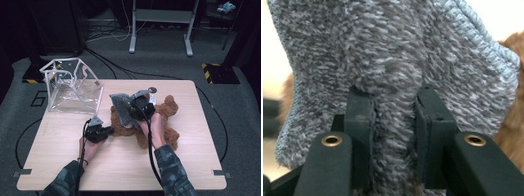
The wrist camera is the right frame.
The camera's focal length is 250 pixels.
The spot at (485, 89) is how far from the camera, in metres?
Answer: ~0.110 metres
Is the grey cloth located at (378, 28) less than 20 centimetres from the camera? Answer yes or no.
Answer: yes
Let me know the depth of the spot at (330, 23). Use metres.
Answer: ~0.091 metres
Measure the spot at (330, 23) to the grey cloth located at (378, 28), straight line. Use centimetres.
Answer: ~2.0 centimetres
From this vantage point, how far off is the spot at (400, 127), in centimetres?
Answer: ~9.1 centimetres
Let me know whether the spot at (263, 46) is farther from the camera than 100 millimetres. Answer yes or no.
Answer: yes
